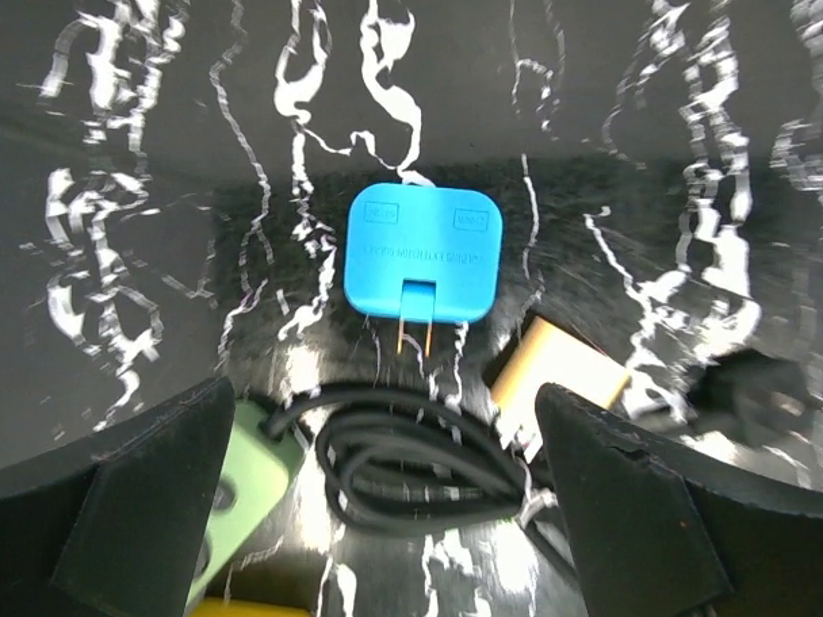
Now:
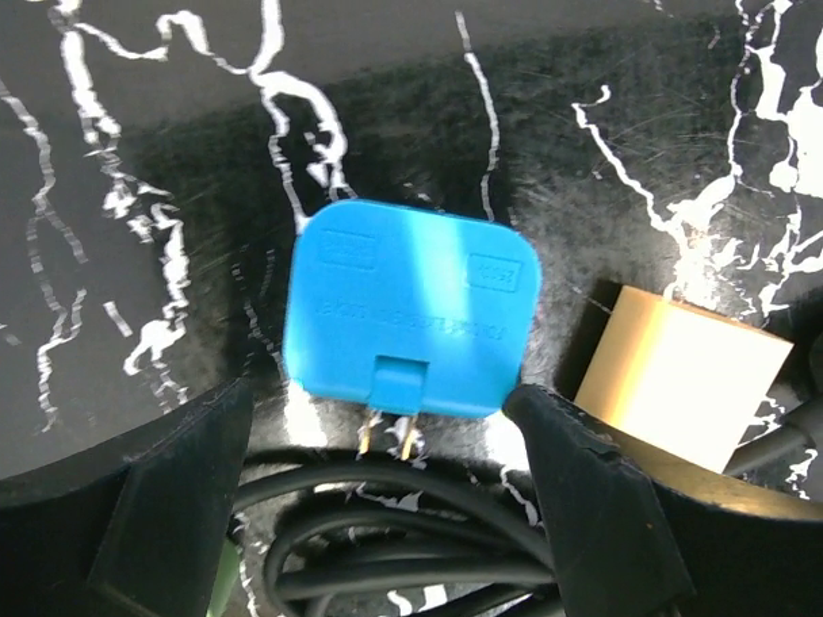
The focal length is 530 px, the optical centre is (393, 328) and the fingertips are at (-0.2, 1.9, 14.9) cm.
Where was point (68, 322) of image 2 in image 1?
[251, 299]
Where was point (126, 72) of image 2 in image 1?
[326, 159]
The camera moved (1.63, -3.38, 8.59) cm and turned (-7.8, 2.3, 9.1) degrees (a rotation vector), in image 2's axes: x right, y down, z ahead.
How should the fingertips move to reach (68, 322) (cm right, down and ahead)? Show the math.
Same point in image 1: (251, 299)
Lens distortion: small
With the camera's turn undone = (251, 299) rotated by (7.8, -2.3, -9.1) degrees = (217, 251)
Disparity in x = 217 - 68 = 149 px
Pixels from centre = 217 - 393 = -176 px
Depth = (focal length * move right - pixels from centre * move ahead) / disparity = (530 * 1.63 - (-176) * 8.59) / 149 = (863.9 - (-1511.84)) / 149 = 2375.74 / 149 = 15.9 cm
Right of the camera: about -9.9 cm
Down from the camera: about -0.2 cm
From the fingertips = (right, down, depth) - fingertips = (-9.9, -0.2, 15.9) - (-0.2, 1.9, 14.9) = (-9.7, -2.1, 1.0) cm
Between the fingers? no
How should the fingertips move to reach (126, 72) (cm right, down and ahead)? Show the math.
Same point in image 1: (326, 159)
Lens distortion: small
With the camera's turn undone = (326, 159) rotated by (7.8, -2.3, -9.1) degrees = (267, 90)
Disparity in x = 267 - 126 = 141 px
Pixels from centre = 267 - 393 = -126 px
Depth = (focal length * move right - pixels from centre * move ahead) / disparity = (530 * 1.63 - (-126) * 8.59) / 141 = (863.9 - (-1082.34)) / 141 = 1946.24 / 141 = 13.8 cm
Right of the camera = (x - centre x) * depth / focal length = (126 - 393) * 13.8 / 530 = -7.0 cm
Down from the camera = (y - centre y) * depth / focal length = (72 - 328) * 13.8 / 530 = -6.7 cm
From the fingertips = (right, down, depth) - fingertips = (-7.0, -6.7, 13.8) - (-0.2, 1.9, 14.9) = (-6.8, -8.6, -1.1) cm
Between the fingers? no
